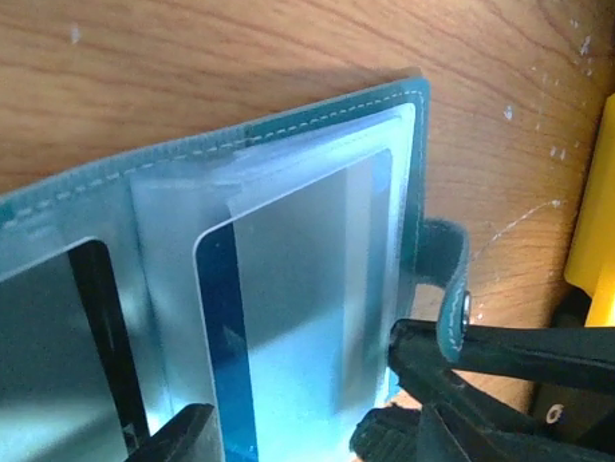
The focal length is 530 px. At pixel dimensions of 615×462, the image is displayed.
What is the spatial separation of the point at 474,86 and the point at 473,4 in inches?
0.92

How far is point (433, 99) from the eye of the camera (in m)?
0.140

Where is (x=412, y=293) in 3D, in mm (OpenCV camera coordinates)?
(29, 18, 145)

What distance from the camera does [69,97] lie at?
76 millimetres

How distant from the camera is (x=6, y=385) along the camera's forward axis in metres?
0.074

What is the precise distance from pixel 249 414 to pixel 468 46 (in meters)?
0.111

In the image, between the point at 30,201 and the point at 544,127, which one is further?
the point at 544,127

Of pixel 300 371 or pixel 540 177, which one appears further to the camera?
pixel 540 177

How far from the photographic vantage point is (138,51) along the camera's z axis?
81mm

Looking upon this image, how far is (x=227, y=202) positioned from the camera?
80 mm

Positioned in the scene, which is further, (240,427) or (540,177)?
(540,177)

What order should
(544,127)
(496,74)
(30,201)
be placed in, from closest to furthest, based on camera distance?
(30,201), (496,74), (544,127)

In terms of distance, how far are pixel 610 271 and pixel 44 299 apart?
236mm

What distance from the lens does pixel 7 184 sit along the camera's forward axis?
73 millimetres

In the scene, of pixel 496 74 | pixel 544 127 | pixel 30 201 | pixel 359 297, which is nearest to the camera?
pixel 30 201

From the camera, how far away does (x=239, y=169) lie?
8.4cm

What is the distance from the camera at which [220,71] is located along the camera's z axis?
92 mm

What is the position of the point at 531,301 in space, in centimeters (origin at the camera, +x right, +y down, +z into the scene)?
(11.2, 3.5, 25.9)

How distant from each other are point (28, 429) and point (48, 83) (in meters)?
0.051

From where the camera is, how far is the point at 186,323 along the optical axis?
0.085 m

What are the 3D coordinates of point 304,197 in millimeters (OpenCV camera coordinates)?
(0, -6, 95)

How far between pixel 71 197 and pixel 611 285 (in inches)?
9.32

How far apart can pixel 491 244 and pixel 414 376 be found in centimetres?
7.9
